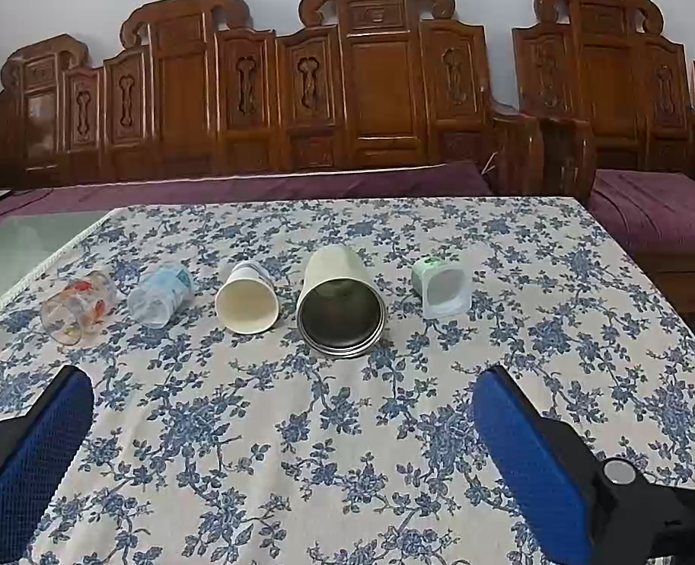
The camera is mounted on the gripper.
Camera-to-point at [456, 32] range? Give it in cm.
The camera is 135.3 centimeters from the point at [456, 32].
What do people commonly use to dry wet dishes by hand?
A dish towel
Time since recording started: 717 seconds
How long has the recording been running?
It has been running for 717 seconds.
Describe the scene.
Five cups and similar containers lie in a row on a table covered with a blue-and-white floral cloth. Behind the table is carved dark wooden seating with purple cushions. Two blue-padded gripper fingers reach in from the lower left and right.
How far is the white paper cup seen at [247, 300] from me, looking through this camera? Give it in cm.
I'd estimate 52.3 centimeters.
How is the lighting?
Fairly even indoor light
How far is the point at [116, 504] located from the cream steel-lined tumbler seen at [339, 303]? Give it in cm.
Around 29.5 centimeters, point to point.
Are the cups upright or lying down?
Lying on their sides
